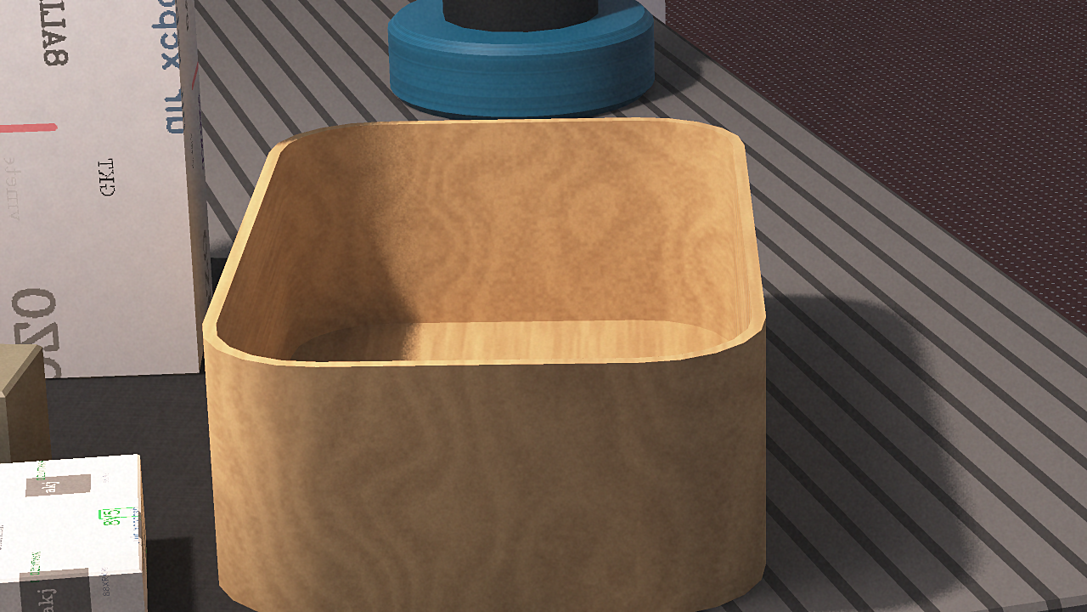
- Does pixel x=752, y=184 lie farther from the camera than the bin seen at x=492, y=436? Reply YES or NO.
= YES.
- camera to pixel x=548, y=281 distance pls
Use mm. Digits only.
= 1064
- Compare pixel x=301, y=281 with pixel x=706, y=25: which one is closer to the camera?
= pixel x=301, y=281
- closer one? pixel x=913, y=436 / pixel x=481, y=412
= pixel x=481, y=412
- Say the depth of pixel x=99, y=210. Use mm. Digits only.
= 1015
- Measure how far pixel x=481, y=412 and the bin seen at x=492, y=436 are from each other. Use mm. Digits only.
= 7
